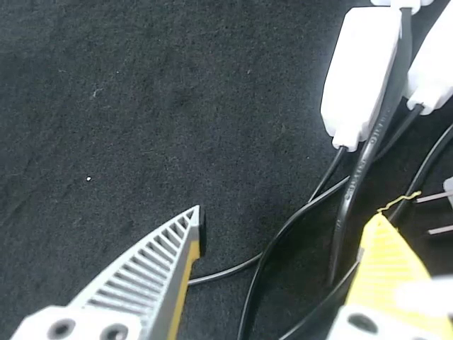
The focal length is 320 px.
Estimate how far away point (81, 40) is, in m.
0.203
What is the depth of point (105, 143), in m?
0.181
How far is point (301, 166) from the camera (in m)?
0.151
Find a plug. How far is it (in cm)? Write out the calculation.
Location: (365, 49)
Opposite edges: (329, 67), (386, 84)
Span in pixels = √((386 − 329)² + (84 − 67)²) = 59 px
True span ≈ 2.2 cm
Depth = focal length × true span ÷ span in pixels = 320 × 2.2 ÷ 59 = 11.9 cm
